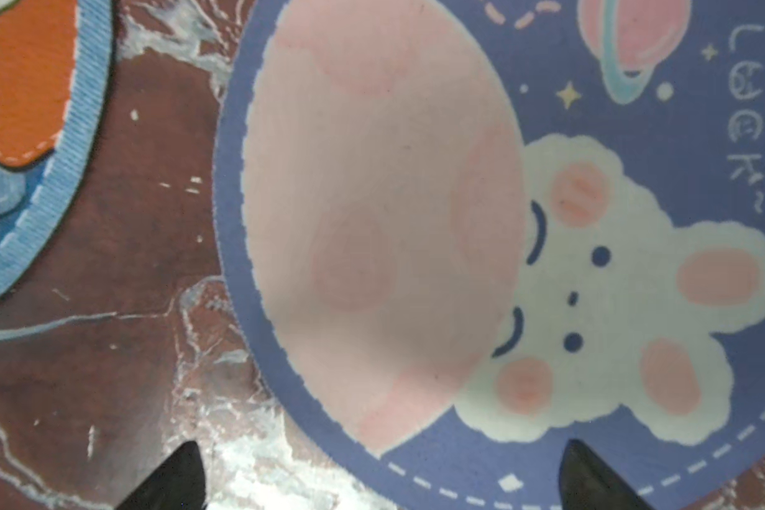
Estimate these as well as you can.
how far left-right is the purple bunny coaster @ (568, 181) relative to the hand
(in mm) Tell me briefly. Roughly 48 mm to the right.
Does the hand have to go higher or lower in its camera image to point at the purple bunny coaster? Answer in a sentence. Nudge it up.
